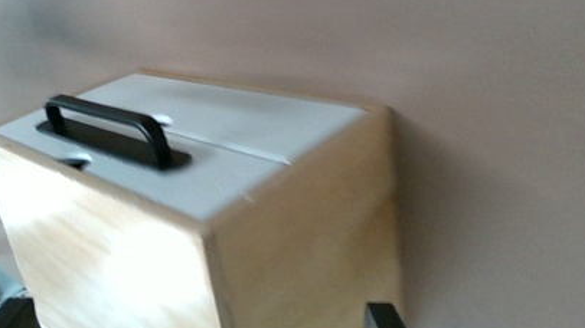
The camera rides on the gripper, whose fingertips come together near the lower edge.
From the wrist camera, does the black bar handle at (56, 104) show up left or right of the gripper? left
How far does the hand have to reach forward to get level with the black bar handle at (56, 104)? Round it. ~33 centimeters
